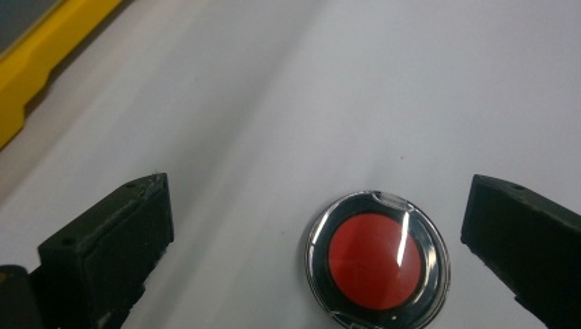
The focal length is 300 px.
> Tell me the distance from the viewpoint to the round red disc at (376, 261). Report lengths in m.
0.130
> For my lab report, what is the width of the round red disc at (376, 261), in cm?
4.0
